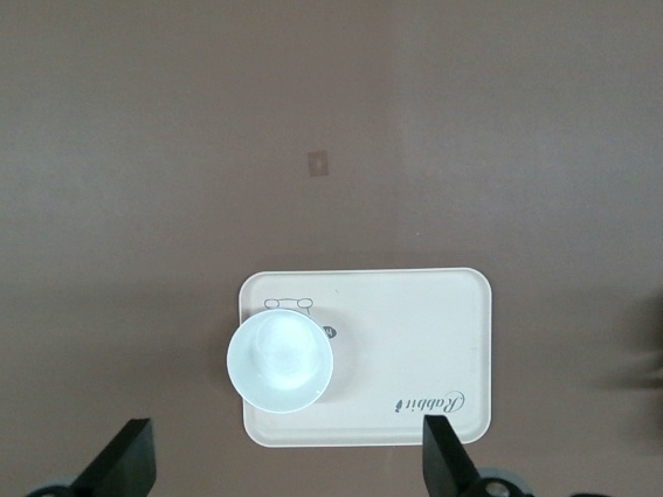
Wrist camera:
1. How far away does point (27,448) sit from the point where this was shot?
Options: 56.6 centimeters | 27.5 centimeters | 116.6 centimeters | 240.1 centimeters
56.6 centimeters
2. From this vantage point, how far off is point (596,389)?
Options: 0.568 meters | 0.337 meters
0.568 meters
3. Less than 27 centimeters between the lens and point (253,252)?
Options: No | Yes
No
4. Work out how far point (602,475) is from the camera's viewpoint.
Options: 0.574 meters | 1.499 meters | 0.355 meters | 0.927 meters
0.574 meters
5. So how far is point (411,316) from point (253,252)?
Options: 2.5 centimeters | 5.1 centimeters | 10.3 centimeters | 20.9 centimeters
20.9 centimeters
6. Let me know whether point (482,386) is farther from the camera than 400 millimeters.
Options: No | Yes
Yes
